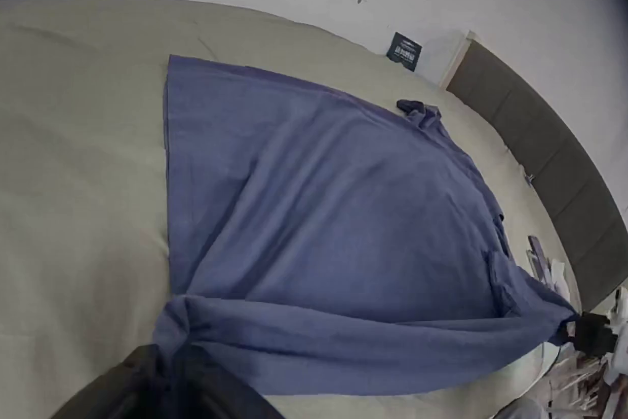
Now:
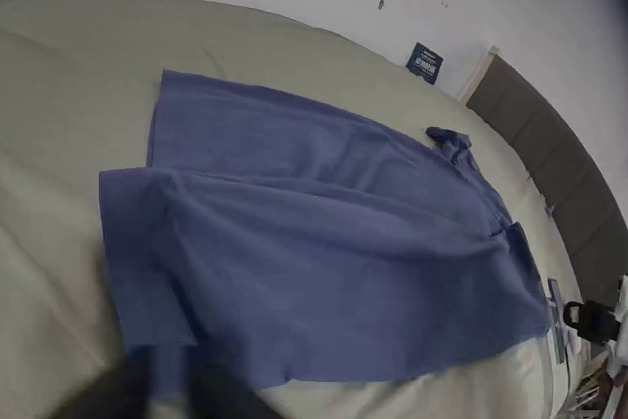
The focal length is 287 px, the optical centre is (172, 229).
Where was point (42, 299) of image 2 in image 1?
[92, 200]
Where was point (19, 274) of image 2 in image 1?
[72, 185]
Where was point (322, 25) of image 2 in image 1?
[305, 20]
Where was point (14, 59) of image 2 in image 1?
[38, 47]
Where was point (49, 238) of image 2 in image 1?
[94, 162]
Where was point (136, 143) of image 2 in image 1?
[154, 103]
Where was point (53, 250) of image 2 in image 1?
[98, 169]
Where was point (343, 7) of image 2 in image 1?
[324, 2]
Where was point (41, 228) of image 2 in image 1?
[87, 156]
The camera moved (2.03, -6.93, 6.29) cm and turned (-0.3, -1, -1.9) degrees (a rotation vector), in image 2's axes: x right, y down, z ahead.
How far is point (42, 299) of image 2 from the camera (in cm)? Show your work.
Match in image 1: (92, 200)
Lens distortion: too large to triangulate
Estimated depth ≈ 16.2 cm
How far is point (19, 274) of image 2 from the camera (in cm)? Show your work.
Match in image 1: (72, 185)
Lens distortion: too large to triangulate
Estimated depth ≈ 16.8 cm
